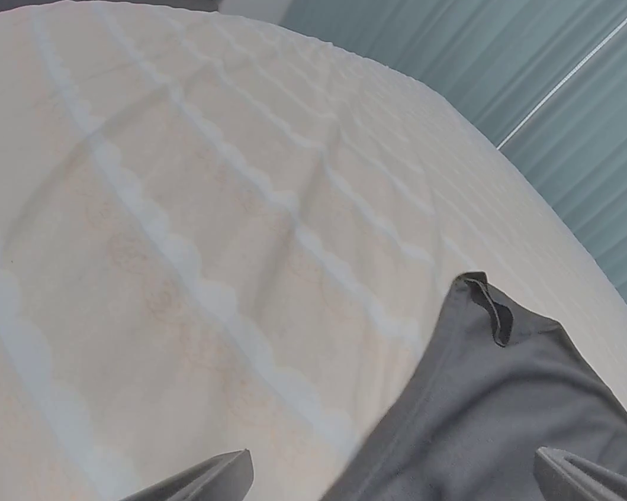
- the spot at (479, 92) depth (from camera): 52.9 in.
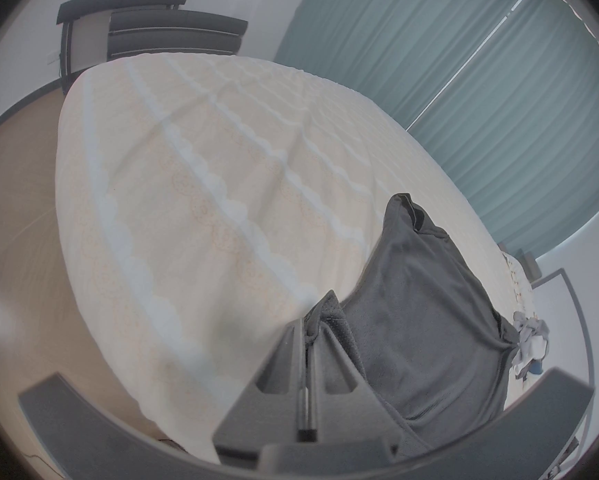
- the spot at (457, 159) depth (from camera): 40.7 in.
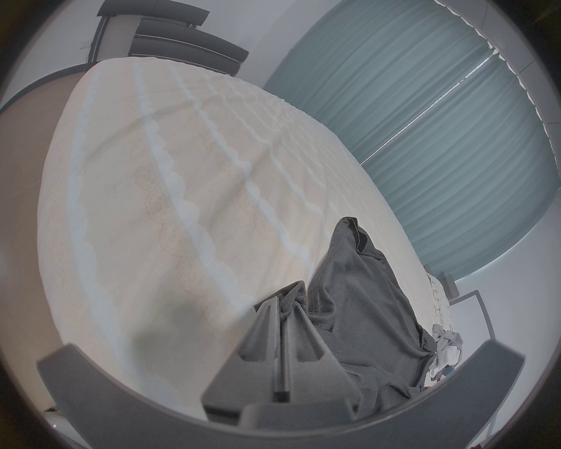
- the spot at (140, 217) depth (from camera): 3.1 in.
